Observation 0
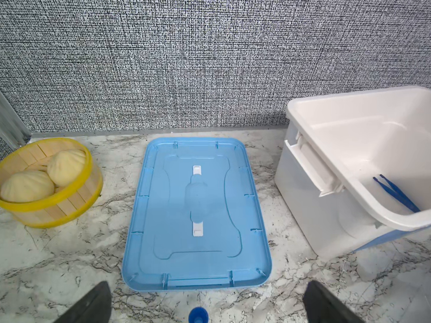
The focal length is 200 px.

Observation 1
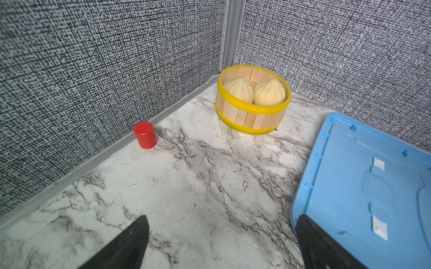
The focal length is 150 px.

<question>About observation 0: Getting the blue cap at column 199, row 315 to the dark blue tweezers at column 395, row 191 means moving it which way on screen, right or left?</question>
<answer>right</answer>
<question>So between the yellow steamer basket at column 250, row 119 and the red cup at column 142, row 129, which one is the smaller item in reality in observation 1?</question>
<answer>the red cup</answer>
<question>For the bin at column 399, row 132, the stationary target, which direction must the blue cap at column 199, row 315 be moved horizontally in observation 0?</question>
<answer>right</answer>
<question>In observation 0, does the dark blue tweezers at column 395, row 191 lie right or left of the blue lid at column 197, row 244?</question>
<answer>right</answer>
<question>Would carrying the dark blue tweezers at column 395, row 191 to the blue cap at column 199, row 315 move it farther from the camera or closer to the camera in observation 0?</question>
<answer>closer</answer>
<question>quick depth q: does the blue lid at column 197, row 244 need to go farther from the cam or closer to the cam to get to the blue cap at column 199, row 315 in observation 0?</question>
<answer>closer</answer>
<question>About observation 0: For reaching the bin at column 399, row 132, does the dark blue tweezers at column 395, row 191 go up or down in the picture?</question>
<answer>up</answer>
